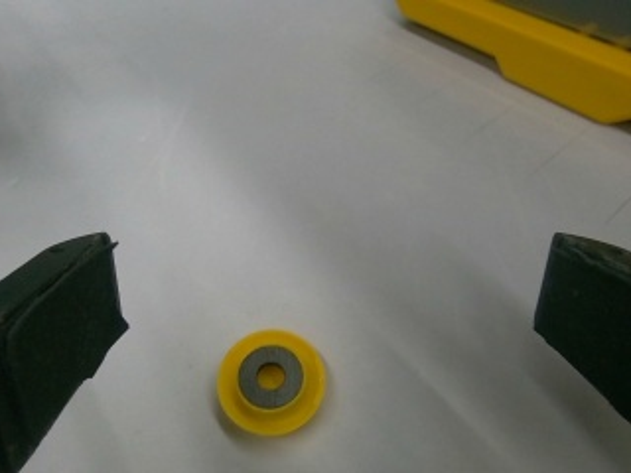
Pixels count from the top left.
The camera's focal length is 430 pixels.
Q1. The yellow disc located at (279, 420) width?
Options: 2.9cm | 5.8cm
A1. 2.9cm

